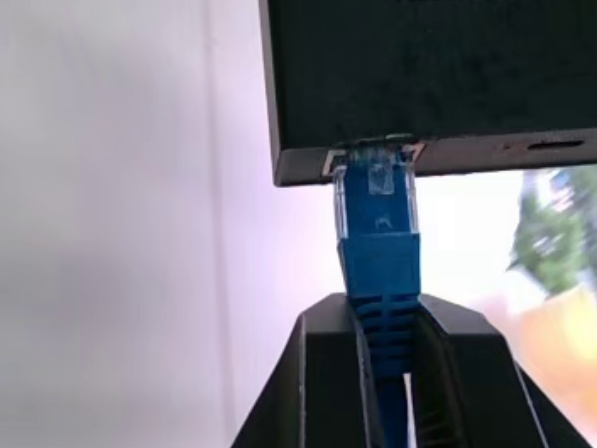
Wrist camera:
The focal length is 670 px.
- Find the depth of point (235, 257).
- 27.3 centimetres, roughly.
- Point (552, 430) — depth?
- Its depth is about 6.9 centimetres.
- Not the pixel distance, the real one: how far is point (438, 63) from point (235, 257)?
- The distance is about 19.2 centimetres.
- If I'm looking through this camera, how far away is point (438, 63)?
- 9.0 centimetres or so.
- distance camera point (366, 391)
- Approximately 7.1 centimetres.
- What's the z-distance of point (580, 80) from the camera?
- 9.1 centimetres, roughly.
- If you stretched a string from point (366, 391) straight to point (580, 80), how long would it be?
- Straight line: 5.1 centimetres.
